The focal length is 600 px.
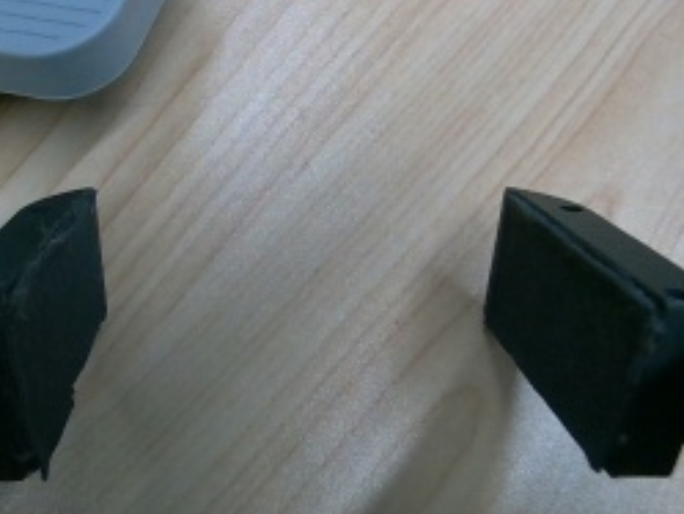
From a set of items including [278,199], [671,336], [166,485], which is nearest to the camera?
[671,336]

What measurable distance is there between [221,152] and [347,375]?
0.050m

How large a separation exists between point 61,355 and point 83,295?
0.010 m

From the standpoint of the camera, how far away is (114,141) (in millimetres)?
116

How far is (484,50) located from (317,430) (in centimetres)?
9.1

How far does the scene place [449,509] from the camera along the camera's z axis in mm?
97

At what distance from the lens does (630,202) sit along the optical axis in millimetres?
126

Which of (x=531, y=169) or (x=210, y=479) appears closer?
(x=210, y=479)

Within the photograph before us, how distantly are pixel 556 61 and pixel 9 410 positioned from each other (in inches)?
5.07

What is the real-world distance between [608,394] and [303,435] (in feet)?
0.150

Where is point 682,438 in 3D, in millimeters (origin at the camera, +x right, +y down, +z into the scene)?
(39, 21, 76)

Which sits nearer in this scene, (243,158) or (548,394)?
(548,394)

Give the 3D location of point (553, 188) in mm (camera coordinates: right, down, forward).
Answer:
(41, -14, 125)

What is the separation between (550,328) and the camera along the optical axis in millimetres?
85

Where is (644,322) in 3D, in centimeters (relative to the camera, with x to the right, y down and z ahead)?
(3.3, 0.7, 7.0)

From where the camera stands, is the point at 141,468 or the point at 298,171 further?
the point at 298,171

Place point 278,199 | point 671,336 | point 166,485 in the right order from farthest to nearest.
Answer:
point 278,199
point 166,485
point 671,336

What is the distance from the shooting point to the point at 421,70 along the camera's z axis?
0.133 metres

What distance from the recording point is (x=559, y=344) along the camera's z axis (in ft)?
0.274

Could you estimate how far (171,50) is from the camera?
127 mm

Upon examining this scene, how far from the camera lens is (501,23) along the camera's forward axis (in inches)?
5.59

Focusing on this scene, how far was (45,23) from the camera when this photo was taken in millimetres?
87
